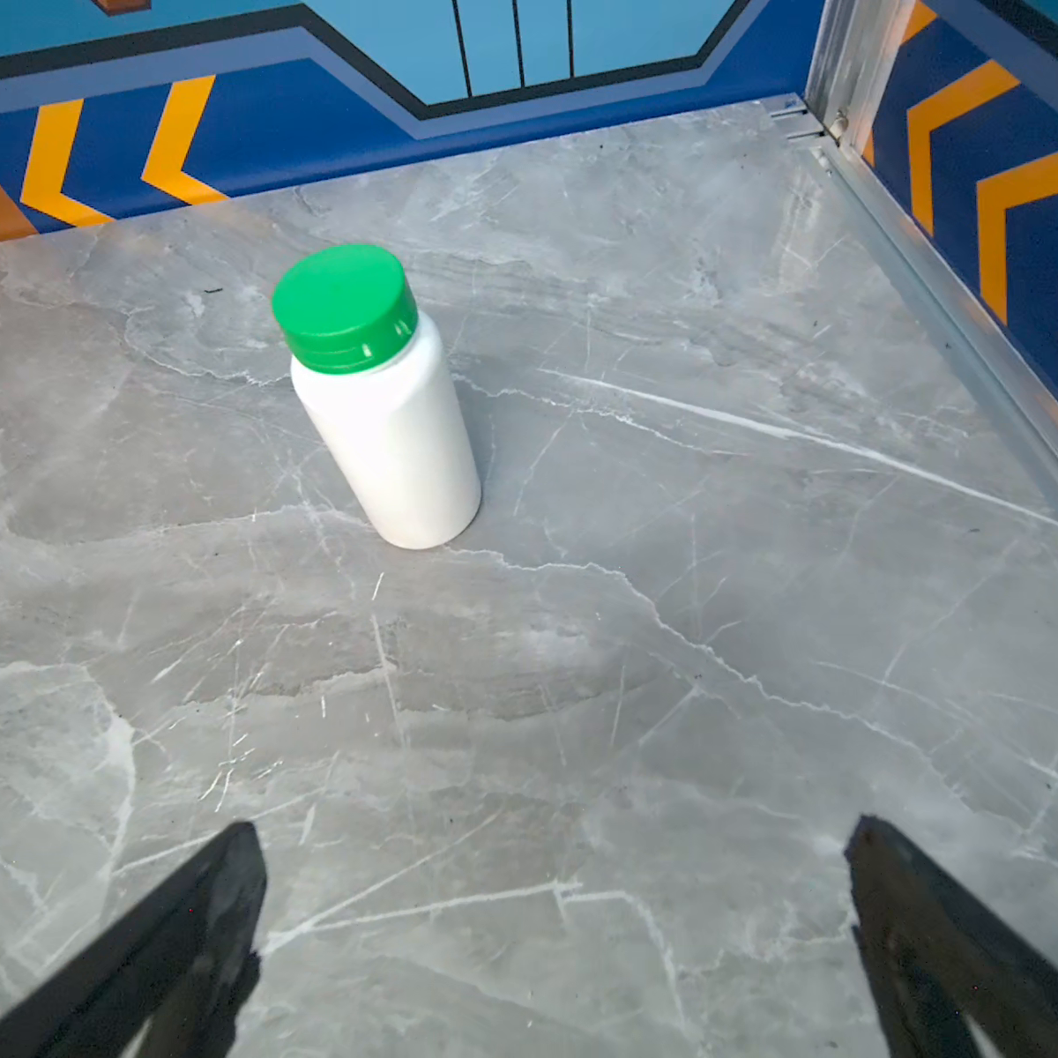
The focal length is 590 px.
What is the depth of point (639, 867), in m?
0.189
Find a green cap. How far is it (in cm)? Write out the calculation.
Location: (343, 306)
Edge pixels: (284, 331), (408, 287)
Span in the image = √((408 - 284)² + (331 - 287)²) = 132 px
Actual span ≈ 3.7 cm
Depth = focal length · actual span / span in the image = 590 · 3.7 / 132 = 16.5 cm
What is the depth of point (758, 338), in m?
0.300
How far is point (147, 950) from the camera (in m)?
0.069
